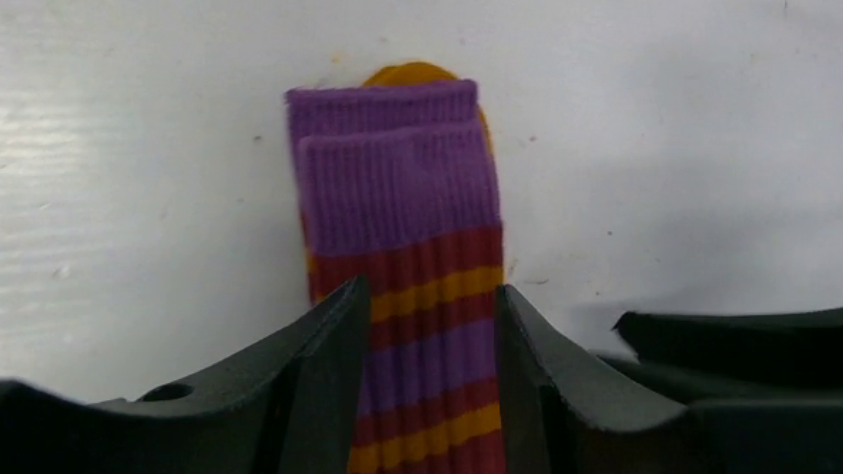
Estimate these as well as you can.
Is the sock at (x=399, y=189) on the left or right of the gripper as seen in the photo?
left
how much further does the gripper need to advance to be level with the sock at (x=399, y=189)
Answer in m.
0.053m
